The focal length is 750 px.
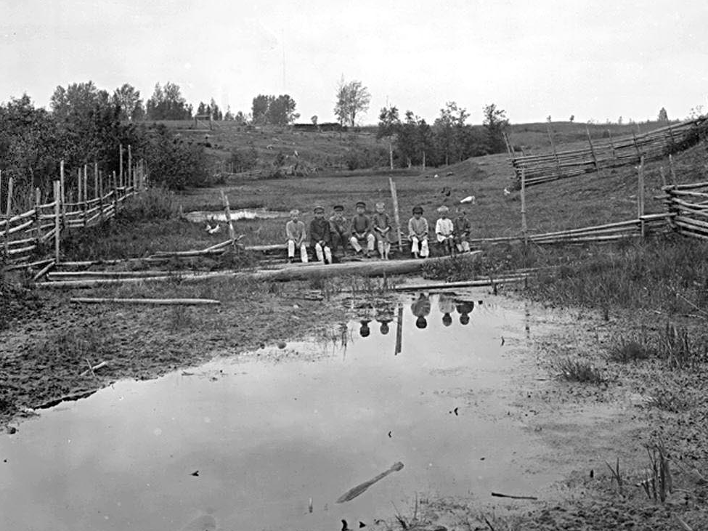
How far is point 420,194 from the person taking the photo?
27.2 metres

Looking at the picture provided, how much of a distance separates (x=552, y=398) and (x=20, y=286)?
7429mm

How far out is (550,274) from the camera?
10.8 metres

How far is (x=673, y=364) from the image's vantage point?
6.50 metres

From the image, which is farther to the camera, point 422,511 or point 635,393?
point 635,393

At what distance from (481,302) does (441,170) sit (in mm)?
27937

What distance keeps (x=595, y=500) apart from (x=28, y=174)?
20.7 m

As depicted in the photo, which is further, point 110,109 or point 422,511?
point 110,109

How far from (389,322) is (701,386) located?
13.2 ft

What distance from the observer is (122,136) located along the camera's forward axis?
85.8ft

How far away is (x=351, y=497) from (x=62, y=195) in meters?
11.2

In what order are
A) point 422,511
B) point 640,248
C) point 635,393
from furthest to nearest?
1. point 640,248
2. point 635,393
3. point 422,511

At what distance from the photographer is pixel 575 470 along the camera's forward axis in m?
4.62

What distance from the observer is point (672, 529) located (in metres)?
3.75

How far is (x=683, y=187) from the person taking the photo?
40.0 feet

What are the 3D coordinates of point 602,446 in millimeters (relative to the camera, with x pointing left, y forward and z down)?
(-1649, 4944, 1197)

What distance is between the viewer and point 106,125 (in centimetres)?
2570

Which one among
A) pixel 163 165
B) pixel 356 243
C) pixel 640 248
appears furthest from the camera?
pixel 163 165

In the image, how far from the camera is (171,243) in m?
15.5

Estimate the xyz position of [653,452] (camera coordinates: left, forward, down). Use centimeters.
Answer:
(-190, 470, 118)

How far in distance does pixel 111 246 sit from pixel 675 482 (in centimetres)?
1252

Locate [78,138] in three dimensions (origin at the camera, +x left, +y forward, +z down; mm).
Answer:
(8679, 24204, -4045)

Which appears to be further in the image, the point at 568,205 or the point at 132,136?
the point at 132,136
